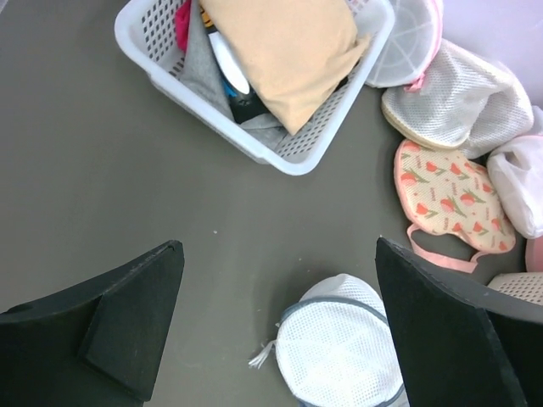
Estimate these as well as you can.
(1) How far must the arm move sideways so the gripper is aligned with the white bin located at [144, 25]?
Solution: 0.149 m to the left
(2) How deep is the white bin located at [144, 25] relative to the fingertips, in the gripper's pointing direction?
Solution: 0.301 m
